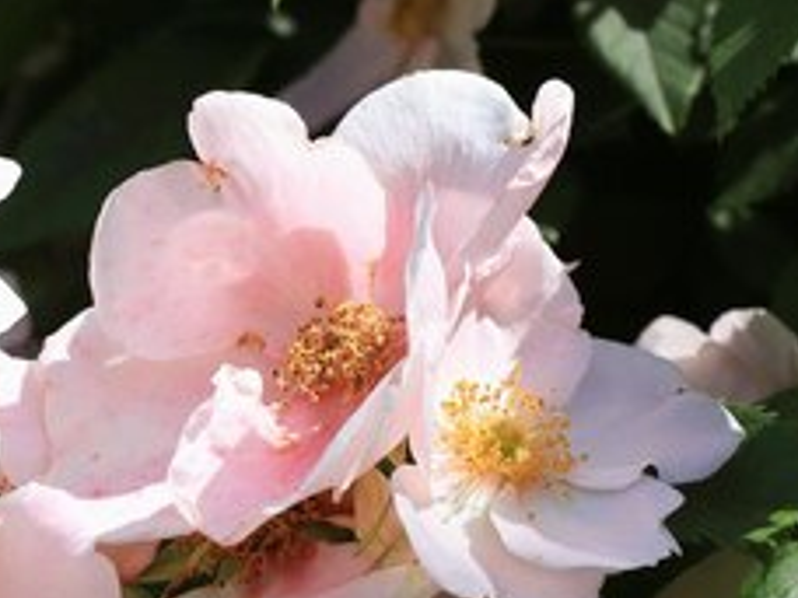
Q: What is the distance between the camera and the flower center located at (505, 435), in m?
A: About 0.539 m.
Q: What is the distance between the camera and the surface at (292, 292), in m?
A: About 0.562 m.
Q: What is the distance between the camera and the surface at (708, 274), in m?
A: About 0.750 m.
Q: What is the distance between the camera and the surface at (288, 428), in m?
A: About 0.550 m.
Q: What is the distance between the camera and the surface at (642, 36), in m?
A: About 0.699 m.
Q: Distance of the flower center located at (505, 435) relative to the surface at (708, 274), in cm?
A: About 21.2 cm.
